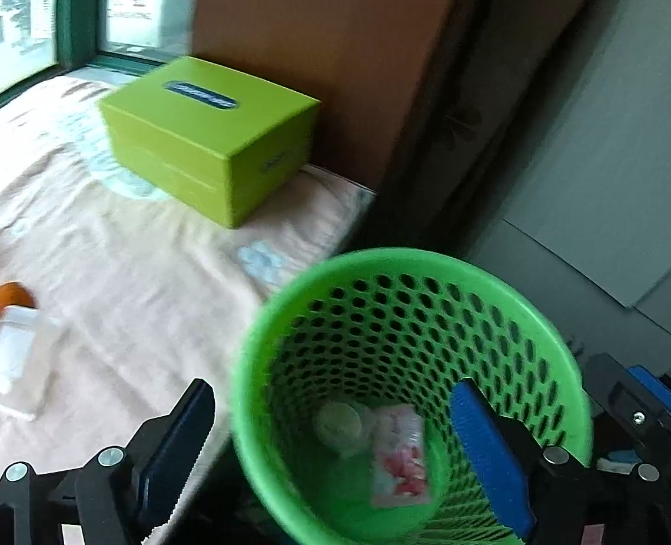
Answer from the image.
Operator: What's the distance from my viewpoint to the point at (x=229, y=326) (meters)? No need to be exact. Answer in JSON.
Robot: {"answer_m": 0.27}
Operator: Between the point at (x=237, y=77) and the point at (x=424, y=478), how far is it (meters)? No need to be exact. Answer in JSON.
Robot: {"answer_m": 0.52}
Operator: Are the camera and the point at (x=462, y=511) separated by more than 0.5 meters? Answer in JSON.
Robot: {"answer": false}
Operator: What depth does the camera see the point at (x=237, y=77) at (meters)? No need to be exact. Answer in JSON.
Robot: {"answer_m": 0.35}
Operator: Guess how far the point at (x=316, y=209) is from the lens. Give it in meters. No need to be exact. Answer in JSON.
Robot: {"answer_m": 0.37}
Operator: In the actual world, the point at (x=229, y=326) is how far from the point at (x=103, y=414) (meters)? No need to be exact. Answer in JSON.
Robot: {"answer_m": 0.12}
